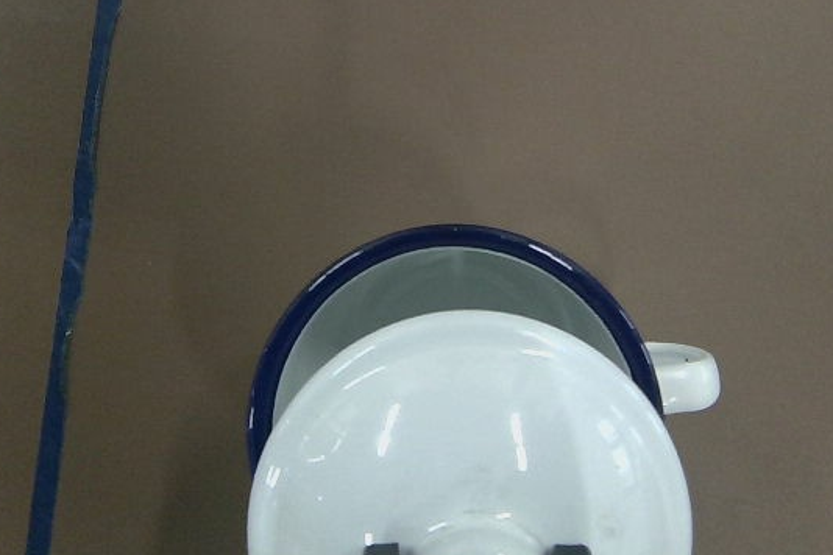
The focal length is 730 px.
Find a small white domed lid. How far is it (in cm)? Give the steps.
Location: (465, 445)
Edge pixels: (270, 438), (669, 438)
Apparent span = 669 − 270 = 399 px
Actual span ≈ 9.2 cm
Depth = focal length × actual span / apparent span = 730 × 9.2 / 399 = 16.8 cm
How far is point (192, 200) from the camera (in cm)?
29.7
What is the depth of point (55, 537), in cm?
29.3
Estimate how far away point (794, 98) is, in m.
0.293
